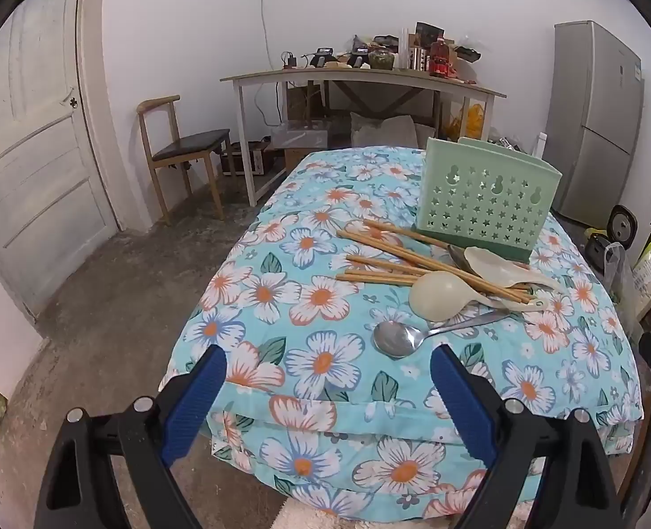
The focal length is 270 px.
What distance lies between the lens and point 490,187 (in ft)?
0.877

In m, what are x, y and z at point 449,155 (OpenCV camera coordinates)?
(0.135, -0.120, 0.261)

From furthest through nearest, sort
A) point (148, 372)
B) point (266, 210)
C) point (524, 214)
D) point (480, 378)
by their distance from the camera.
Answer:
point (148, 372) → point (266, 210) → point (524, 214) → point (480, 378)

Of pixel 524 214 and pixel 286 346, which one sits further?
pixel 524 214

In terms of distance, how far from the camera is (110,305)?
871 mm

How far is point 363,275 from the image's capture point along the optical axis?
0.283 meters

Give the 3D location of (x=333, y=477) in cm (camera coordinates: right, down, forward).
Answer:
(0.6, 15.5, 15.6)

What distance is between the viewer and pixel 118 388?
0.608m

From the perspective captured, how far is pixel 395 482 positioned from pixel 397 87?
80.69 inches

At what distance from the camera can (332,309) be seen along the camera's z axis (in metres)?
0.251

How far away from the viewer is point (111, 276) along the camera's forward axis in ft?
3.311

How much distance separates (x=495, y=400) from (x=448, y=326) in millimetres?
179

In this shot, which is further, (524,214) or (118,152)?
(118,152)

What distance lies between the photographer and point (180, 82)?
119.0 cm

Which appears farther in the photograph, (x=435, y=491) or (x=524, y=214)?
(x=524, y=214)

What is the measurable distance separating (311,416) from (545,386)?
21.3 centimetres

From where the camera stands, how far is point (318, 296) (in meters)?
0.263

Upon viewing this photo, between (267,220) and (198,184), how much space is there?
1543 mm

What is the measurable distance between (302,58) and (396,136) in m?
0.738

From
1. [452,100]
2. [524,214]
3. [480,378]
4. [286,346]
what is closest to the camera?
[480,378]

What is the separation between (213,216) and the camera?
1.364 meters

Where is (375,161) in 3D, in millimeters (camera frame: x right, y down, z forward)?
(99, -207, 515)

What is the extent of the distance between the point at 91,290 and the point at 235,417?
1.266m
